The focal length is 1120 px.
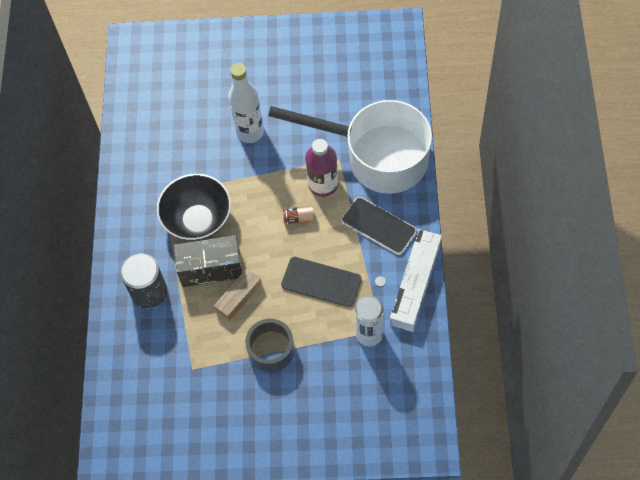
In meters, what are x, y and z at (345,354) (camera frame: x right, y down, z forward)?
(0.049, 0.222, 2.177)

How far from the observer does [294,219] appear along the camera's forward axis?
2.281 m

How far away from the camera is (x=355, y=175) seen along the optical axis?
234.2 centimetres

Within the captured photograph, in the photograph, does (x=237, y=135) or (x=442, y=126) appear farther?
(x=442, y=126)

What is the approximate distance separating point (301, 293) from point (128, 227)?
0.393 meters

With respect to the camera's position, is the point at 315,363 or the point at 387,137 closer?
the point at 315,363

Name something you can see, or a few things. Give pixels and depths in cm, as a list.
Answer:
- phone (321, 281): 223.7 cm
- can (144, 280): 214.4 cm

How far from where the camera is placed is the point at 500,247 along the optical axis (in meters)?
2.747

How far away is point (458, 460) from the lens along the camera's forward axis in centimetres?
207.5

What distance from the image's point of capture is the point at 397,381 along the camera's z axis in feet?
7.047

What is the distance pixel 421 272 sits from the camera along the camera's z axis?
2.204m

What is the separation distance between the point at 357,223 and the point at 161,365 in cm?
48.7

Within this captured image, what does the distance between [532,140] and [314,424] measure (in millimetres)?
695

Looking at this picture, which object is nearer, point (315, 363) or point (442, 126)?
point (315, 363)

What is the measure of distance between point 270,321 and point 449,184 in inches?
41.24

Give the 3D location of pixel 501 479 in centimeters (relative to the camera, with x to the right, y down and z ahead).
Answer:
(43.7, 57.6, 269.8)

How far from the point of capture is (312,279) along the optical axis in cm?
224.0

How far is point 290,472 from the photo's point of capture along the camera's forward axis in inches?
81.90
